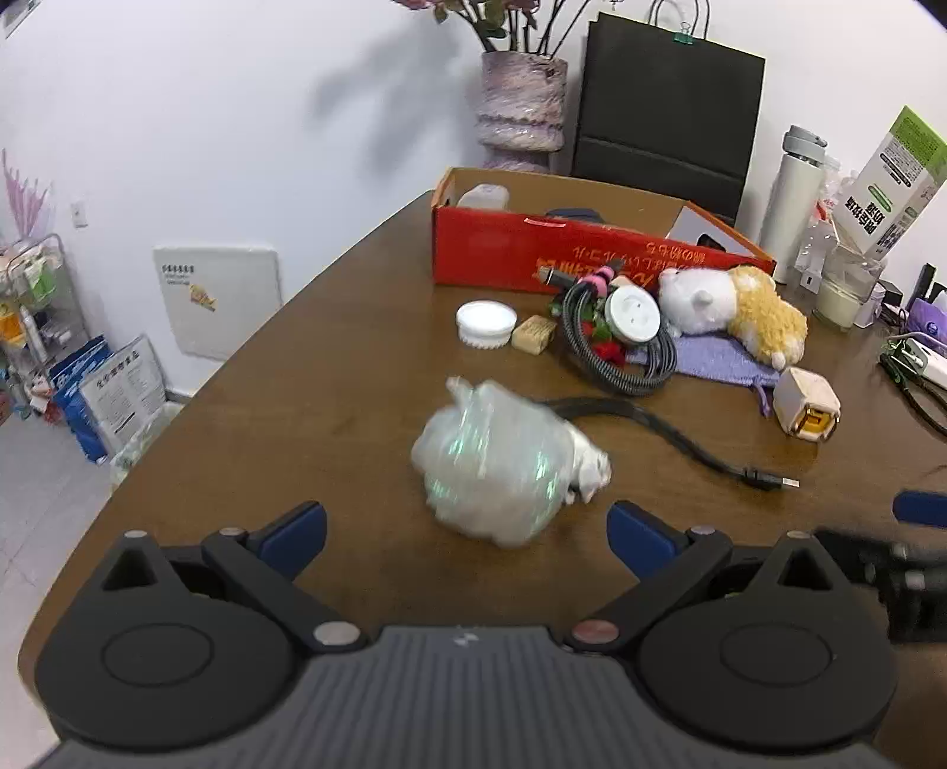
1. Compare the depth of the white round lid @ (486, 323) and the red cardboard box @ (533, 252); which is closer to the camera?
Going with the white round lid.
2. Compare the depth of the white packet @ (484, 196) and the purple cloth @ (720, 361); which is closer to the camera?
Going with the purple cloth.
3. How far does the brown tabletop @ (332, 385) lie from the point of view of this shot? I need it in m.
About 0.257m from the camera.
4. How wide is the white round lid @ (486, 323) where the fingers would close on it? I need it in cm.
About 4.0cm.
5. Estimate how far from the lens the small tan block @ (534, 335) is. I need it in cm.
Roughly 29.6cm from the viewpoint.
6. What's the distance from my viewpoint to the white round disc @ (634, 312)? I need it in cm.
The camera is 27.8cm from the white round disc @ (634, 312).
